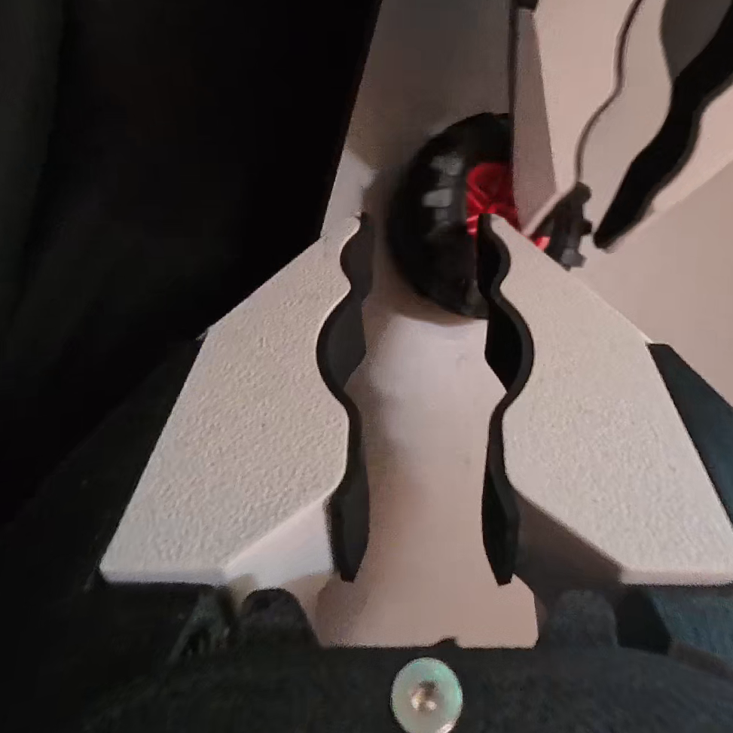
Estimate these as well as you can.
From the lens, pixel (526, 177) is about 13.9 centimeters away.
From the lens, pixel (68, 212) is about 20.5 centimeters away.
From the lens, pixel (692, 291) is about 19.5 centimeters away.
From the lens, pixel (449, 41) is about 17.5 centimeters away.
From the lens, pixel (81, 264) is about 20.7 centimeters away.
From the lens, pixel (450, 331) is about 18.0 centimeters away.
